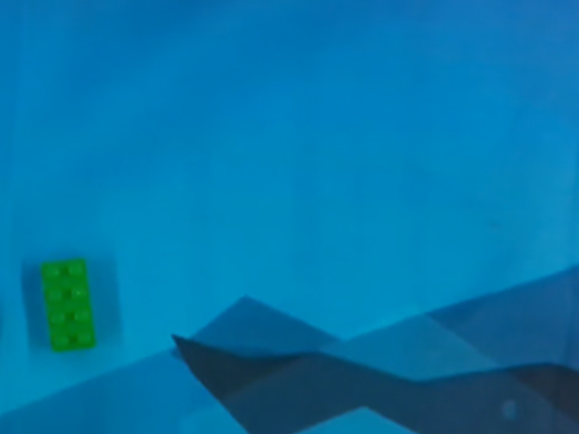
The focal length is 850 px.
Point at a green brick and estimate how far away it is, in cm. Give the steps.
Position in the image: (62, 275)
Opposite edges: (62, 262), (74, 348)
Span in pixels = sqrt((74 - 62)**2 + (348 - 262)**2) = 87 px
True span ~ 3.0 cm
Distance from the camera = focal length * true span / span in pixels = 850 * 3.0 / 87 = 29.3 cm
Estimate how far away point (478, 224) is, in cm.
31.5
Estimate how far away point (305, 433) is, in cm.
31.7
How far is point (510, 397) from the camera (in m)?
0.322
